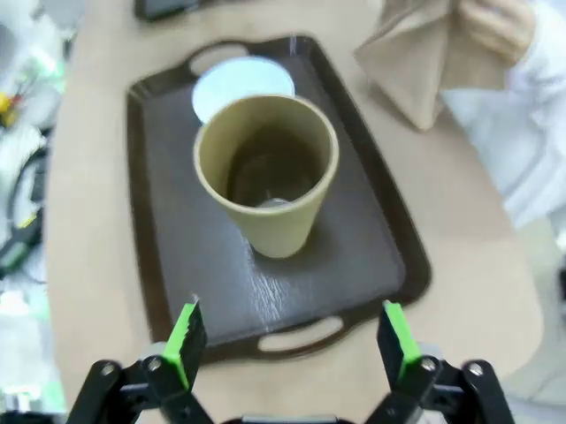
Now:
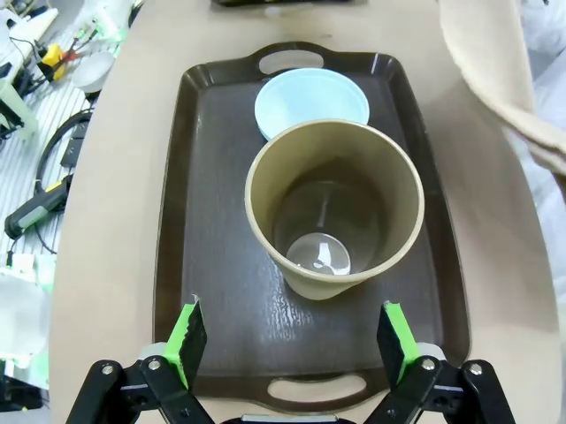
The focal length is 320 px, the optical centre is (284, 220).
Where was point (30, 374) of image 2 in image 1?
[44, 403]
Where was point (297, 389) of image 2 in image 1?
[284, 340]
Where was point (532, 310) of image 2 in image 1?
[488, 228]
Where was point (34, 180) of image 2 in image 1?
[5, 221]
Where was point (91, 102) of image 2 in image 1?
[48, 137]
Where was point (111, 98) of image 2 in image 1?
[65, 128]
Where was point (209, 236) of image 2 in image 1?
[177, 225]
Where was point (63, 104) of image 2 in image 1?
[20, 145]
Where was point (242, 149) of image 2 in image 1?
[190, 144]
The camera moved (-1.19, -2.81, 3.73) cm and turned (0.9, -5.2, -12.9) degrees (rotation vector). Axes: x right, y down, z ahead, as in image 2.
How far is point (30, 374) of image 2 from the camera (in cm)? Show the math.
In image 1: (44, 403)
Lens distortion: too large to triangulate
Depth by eye ≈ 38.0 cm
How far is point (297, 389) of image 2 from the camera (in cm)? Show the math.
In image 1: (284, 340)
Lens distortion: too large to triangulate
Depth by eye ≈ 25.1 cm
